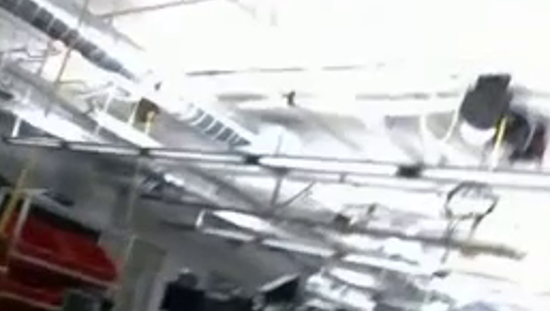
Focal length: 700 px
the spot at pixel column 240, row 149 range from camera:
563 centimeters
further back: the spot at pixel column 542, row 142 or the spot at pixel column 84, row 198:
the spot at pixel column 84, row 198
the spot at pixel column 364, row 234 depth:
578 centimeters
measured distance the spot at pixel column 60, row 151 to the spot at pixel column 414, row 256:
294 centimeters
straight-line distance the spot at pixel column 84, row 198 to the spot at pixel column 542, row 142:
334 centimeters
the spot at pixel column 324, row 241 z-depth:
597 centimeters
